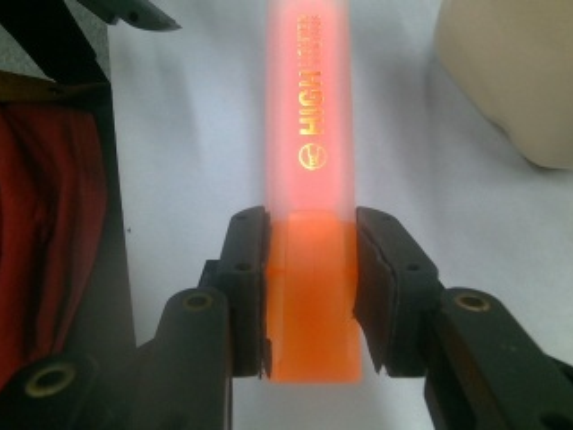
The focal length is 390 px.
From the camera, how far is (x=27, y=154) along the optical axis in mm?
280

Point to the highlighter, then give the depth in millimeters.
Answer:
(308, 115), 88 millimeters

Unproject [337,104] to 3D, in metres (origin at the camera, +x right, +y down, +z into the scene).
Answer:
(0.011, -0.025, 0.088)

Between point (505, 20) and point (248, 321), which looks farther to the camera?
point (505, 20)

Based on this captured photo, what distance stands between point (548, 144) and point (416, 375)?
0.306 ft

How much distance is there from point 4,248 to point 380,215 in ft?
0.745

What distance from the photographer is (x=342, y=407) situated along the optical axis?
136 mm

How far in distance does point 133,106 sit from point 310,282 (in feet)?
0.458

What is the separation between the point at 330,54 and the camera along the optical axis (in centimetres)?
9.0

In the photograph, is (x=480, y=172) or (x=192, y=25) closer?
(x=480, y=172)

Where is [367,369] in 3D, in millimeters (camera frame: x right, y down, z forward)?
(29, 54, 137)

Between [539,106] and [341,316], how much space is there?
0.092m

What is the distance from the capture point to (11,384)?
5.3 cm

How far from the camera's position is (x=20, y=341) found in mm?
214

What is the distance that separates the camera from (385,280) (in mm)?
73

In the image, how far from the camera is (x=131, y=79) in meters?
0.182

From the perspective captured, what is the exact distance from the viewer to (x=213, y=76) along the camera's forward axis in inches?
6.95

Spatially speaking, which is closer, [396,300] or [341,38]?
[396,300]
